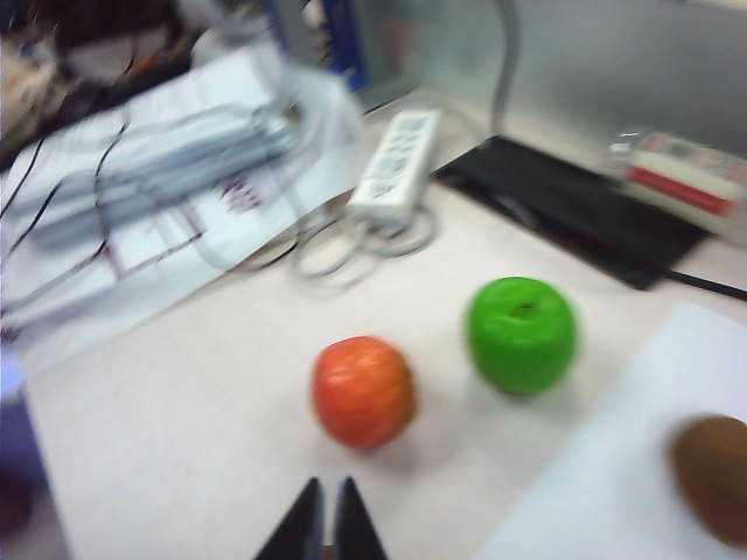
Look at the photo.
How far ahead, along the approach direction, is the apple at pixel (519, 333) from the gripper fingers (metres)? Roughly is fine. Approx. 0.21 metres.
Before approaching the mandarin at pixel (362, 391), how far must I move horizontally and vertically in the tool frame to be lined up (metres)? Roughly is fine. 0.01 metres left, 0.15 metres down.
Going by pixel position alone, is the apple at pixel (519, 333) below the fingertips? No.
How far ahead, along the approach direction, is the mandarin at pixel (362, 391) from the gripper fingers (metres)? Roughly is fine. Approx. 0.18 metres.
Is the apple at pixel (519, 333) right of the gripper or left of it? Right.
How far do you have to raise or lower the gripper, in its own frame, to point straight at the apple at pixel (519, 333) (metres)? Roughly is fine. 0.13 metres down.
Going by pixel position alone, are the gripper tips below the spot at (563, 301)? Yes.
